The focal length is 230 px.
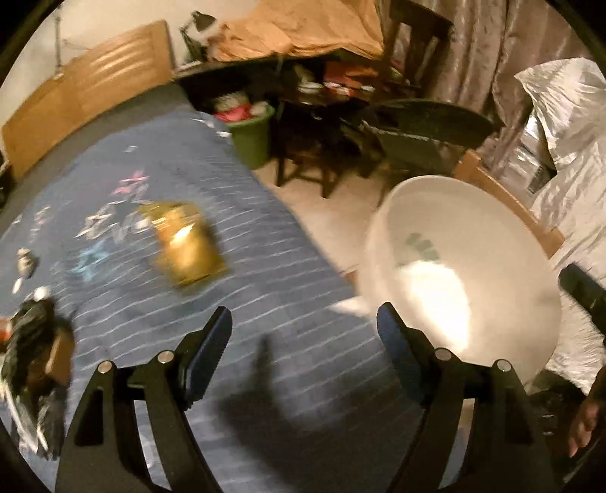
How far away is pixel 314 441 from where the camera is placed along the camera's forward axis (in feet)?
0.349

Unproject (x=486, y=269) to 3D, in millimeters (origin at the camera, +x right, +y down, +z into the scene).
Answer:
(285, 30, 282)

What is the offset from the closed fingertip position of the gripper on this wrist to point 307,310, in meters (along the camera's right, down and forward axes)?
(0.002, 0.008, 0.035)

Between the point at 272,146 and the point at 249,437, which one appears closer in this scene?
the point at 249,437

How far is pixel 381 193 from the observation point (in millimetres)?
1125

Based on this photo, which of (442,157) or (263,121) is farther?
(263,121)

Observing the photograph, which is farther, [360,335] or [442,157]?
[442,157]

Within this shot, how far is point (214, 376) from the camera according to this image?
0.128 meters

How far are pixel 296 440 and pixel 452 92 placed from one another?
1244 millimetres

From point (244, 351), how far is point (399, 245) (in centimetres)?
28.1

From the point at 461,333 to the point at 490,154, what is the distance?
0.922 meters

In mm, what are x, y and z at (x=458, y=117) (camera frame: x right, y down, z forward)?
(448, -387, 484)

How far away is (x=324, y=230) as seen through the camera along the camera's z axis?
0.959 metres

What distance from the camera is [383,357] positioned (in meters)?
0.151

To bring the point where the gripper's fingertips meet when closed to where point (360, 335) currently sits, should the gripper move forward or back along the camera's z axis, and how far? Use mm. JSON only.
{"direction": "forward", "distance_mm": 30}

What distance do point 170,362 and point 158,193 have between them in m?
0.271

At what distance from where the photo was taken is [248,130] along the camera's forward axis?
98.7 centimetres

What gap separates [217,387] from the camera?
12.3 centimetres

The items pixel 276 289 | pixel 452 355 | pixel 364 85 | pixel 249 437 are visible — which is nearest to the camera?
pixel 452 355

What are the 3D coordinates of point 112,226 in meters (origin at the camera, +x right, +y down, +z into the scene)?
(-0.256, -0.033, 0.228)

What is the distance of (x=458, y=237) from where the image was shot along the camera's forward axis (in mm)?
307

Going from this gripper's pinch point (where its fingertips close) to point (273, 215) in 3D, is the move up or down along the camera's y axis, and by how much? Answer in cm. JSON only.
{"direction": "up", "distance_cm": 7.2}

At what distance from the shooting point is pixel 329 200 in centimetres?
107.3

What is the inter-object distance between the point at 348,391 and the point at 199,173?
31.5 centimetres

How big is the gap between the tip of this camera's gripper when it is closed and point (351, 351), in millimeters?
51

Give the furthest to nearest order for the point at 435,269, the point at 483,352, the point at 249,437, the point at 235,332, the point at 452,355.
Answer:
the point at 435,269, the point at 483,352, the point at 235,332, the point at 249,437, the point at 452,355

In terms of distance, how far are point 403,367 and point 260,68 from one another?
127.5 cm
